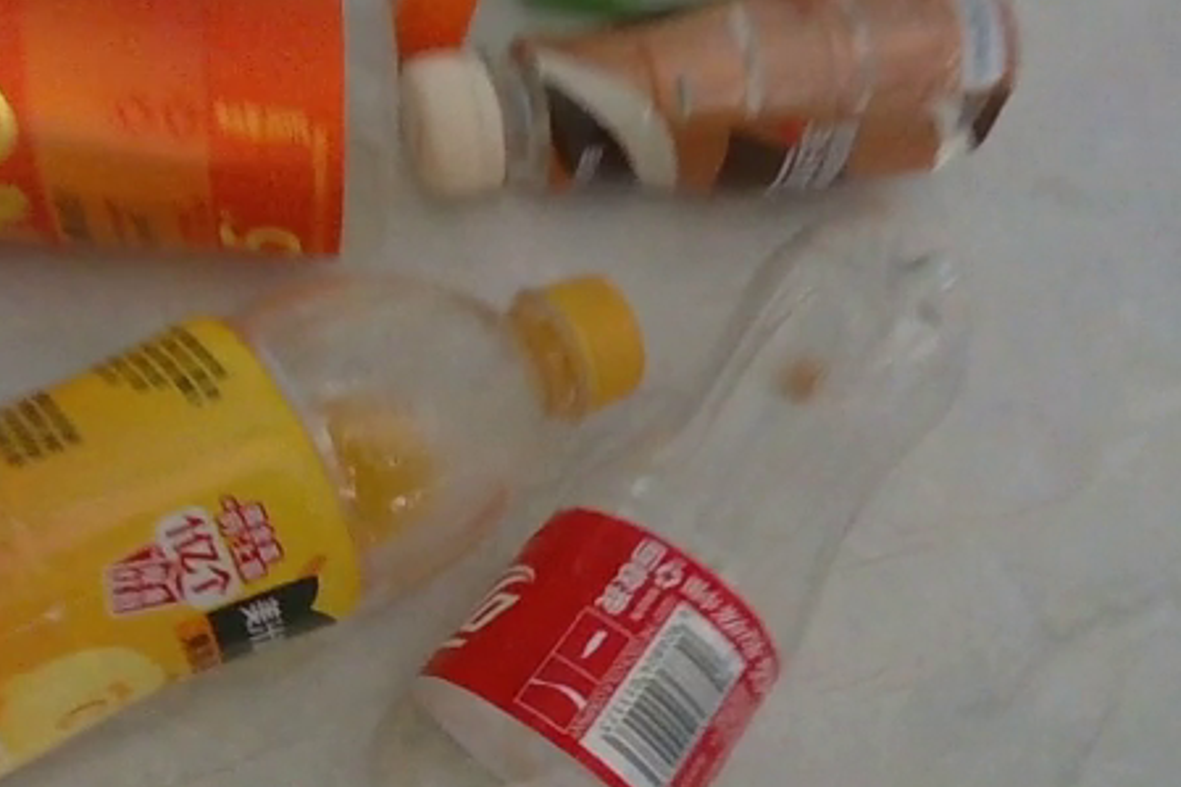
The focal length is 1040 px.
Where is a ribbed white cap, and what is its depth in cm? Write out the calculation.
Pixel: (448, 96)
Endpoints: (446, 54), (460, 195)
Size in pixels = √((460 - 446)² + (195 - 54)²) = 142 px
Real size ≈ 3.2 cm
Depth = focal length × real size / size in pixels = 1040 × 3.2 / 142 = 23.4 cm
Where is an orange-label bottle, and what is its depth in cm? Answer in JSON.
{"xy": [109, 96], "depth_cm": 18.1}
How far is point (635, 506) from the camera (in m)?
0.212
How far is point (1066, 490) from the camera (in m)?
0.340
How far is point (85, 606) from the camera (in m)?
0.159
